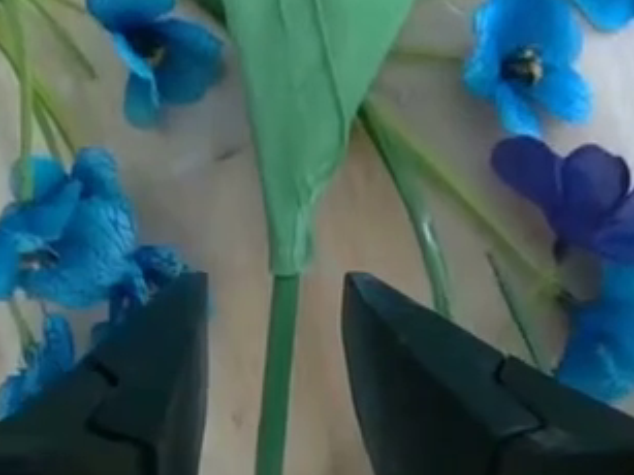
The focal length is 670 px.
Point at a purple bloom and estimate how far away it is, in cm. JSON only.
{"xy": [626, 226], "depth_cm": 11.6}
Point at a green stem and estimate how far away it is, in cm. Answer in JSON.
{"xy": [273, 422], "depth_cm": 12.6}
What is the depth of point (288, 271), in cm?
11.7
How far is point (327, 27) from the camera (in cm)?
11.6
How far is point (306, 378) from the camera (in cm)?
13.0
